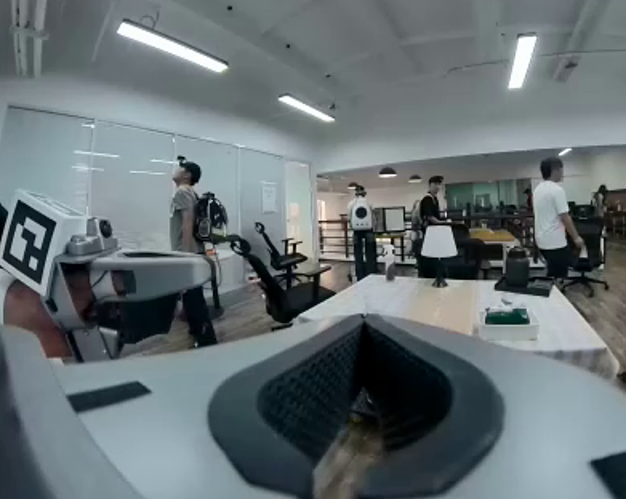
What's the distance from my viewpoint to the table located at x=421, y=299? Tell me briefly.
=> Roughly 1.20 metres.
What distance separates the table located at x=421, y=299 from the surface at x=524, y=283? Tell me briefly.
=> It's about 0.59 metres.
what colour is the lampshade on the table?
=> The lampshade is white.
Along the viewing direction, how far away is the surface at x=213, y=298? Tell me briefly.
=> Roughly 3.36 metres from the viewpoint.
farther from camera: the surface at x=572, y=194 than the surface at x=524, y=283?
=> Yes
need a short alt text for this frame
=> Gripper view of people in an open office
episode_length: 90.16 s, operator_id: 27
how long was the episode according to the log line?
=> The episode was 90.16 s long.
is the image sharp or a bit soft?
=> It's a bit soft, with little fine detail on the people and objects in the background.
